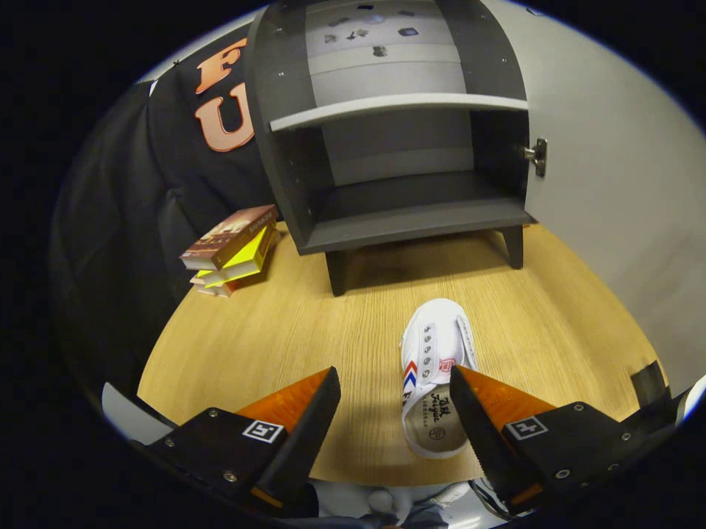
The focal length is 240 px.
The dark grey shoe cabinet at pixel (404, 213) and the spot at (262, 196) sit about 534 mm from each other.
Going straight from the spot at (490, 427) to the spot at (323, 247) covers 286 mm.
The scene depth at the spot at (589, 235) is 153 mm.
The estimated depth of the spot at (501, 139) from the camera is 294 mm.
